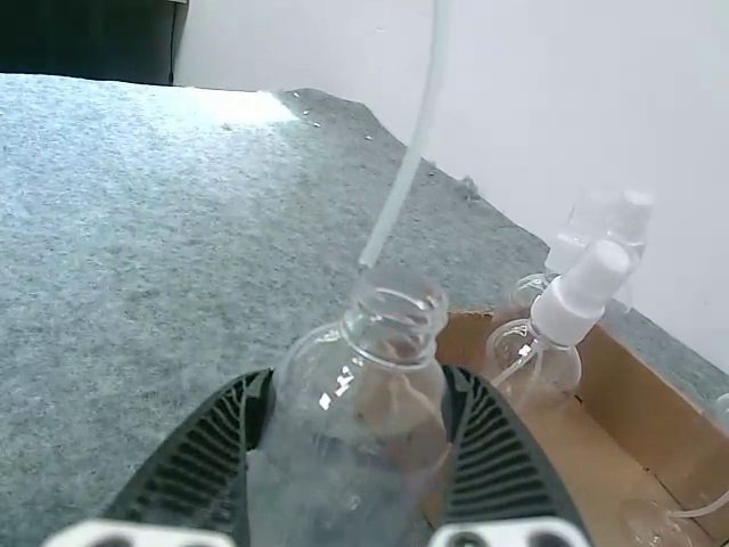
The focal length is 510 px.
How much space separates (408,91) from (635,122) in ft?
0.935

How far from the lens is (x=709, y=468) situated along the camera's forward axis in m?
0.270

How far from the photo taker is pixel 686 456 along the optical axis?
0.280 m

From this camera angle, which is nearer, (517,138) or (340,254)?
(340,254)

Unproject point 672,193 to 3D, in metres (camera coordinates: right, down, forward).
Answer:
(0.253, -0.069, 0.439)

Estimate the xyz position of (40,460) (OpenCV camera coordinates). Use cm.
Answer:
(-13.9, 7.7, 21.2)

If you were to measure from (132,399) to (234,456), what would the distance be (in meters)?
0.181

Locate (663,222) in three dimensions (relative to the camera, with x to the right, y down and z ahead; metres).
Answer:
(0.250, -0.045, 0.447)

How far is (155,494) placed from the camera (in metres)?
0.082

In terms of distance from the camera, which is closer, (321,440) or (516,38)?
(321,440)

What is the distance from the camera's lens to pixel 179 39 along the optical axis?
1.081 meters

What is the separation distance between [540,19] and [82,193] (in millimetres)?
441

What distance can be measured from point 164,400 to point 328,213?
0.778 feet

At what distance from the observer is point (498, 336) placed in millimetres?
220

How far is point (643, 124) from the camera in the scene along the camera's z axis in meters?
0.449

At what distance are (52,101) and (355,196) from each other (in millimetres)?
283

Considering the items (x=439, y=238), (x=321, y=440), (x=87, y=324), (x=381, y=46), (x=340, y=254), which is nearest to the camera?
(x=321, y=440)

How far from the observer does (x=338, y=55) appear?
2.398 feet

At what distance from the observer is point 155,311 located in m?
0.298

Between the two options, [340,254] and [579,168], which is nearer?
[340,254]

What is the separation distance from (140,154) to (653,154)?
0.439 meters

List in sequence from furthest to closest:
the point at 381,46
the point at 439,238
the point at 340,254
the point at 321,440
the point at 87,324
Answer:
the point at 381,46 > the point at 439,238 > the point at 340,254 > the point at 87,324 > the point at 321,440

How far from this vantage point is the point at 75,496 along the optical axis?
20.6 centimetres
